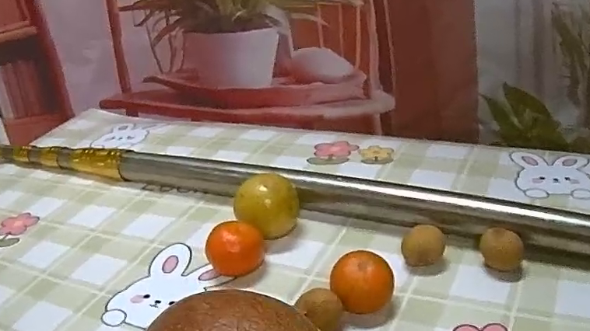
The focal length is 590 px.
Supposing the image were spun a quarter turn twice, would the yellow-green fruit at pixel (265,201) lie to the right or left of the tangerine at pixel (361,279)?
Right
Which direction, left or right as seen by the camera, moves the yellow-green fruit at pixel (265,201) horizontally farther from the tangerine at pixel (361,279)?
Left
